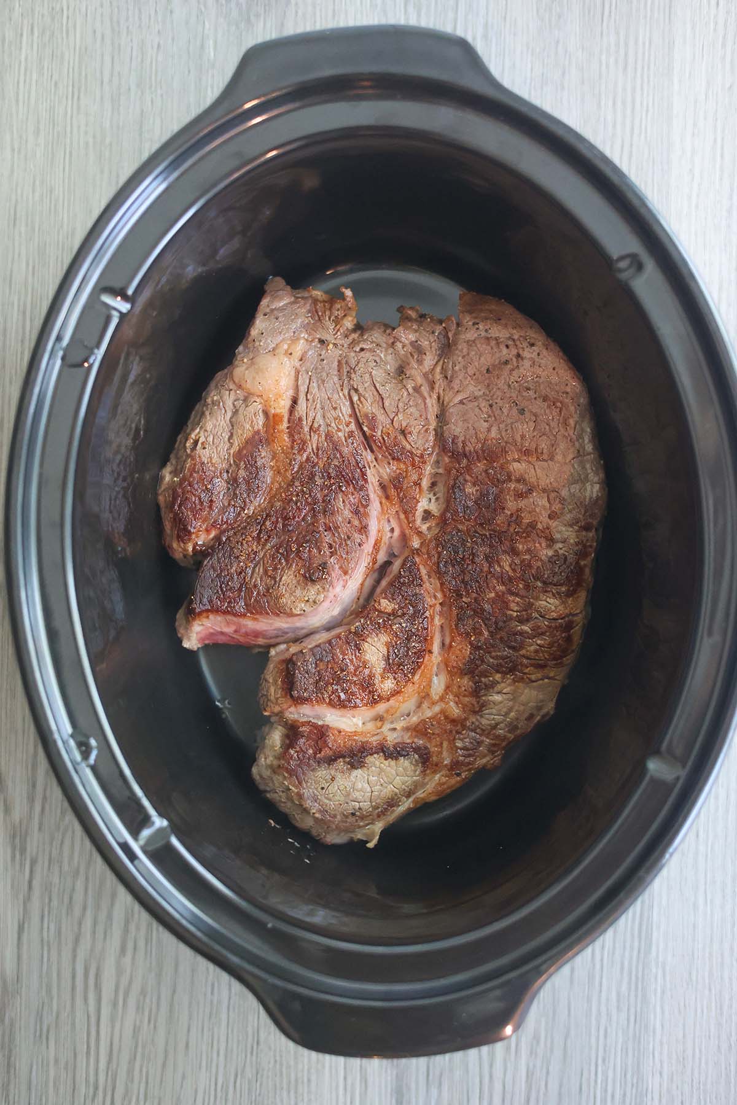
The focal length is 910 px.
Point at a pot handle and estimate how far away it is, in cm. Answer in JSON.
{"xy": [356, 61], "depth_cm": 32.5}
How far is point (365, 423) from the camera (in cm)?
37.0
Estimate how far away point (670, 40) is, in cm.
41.3
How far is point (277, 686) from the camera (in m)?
0.370
